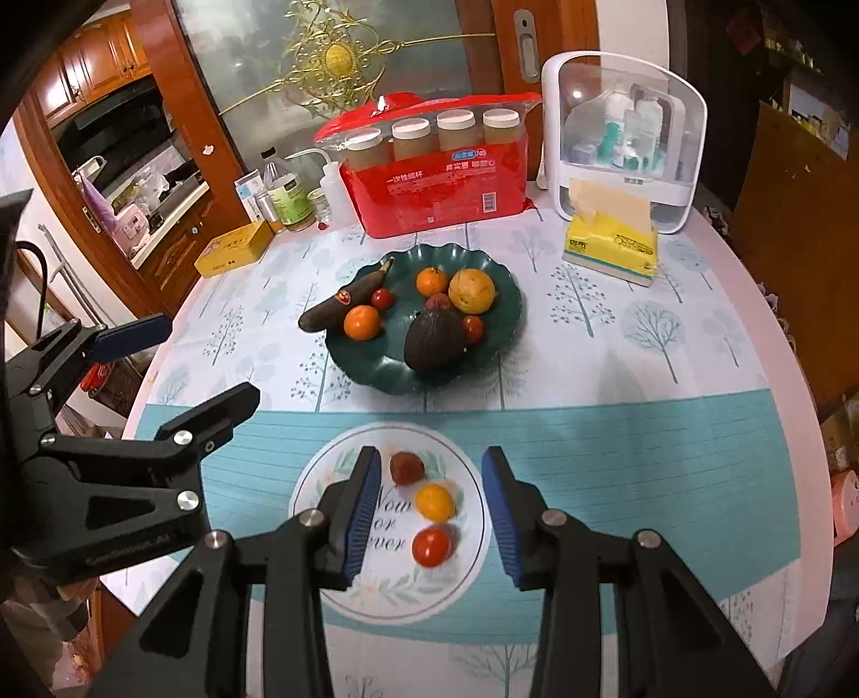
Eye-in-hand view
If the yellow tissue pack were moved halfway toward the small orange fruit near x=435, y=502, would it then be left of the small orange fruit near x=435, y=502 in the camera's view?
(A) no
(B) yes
(A)
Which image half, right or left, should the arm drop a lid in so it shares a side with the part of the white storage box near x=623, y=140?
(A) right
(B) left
(A)
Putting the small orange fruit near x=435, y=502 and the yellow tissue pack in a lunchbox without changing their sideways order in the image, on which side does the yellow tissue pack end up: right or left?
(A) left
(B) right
(B)
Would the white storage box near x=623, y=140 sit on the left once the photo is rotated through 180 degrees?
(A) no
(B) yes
(B)
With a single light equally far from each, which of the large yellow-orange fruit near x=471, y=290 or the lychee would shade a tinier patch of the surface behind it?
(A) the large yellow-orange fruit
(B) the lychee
(B)
